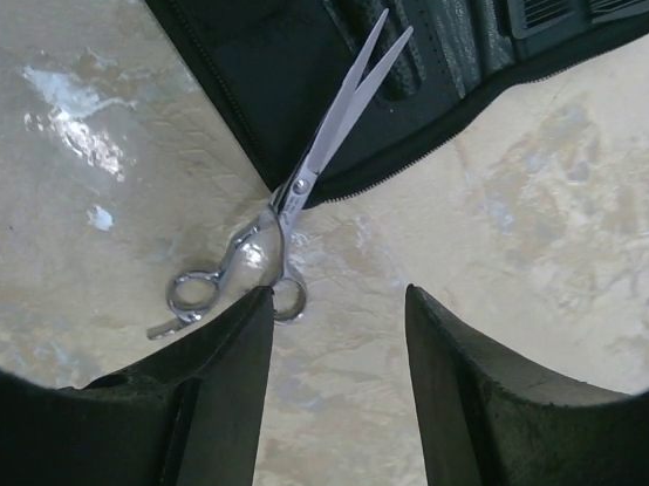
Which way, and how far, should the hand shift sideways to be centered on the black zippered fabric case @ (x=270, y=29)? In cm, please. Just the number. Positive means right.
-2.5
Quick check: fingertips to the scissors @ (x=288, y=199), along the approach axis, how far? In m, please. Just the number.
0.050
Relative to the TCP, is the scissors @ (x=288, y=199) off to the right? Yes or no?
no
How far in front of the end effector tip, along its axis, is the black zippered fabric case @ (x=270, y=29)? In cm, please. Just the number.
8.3
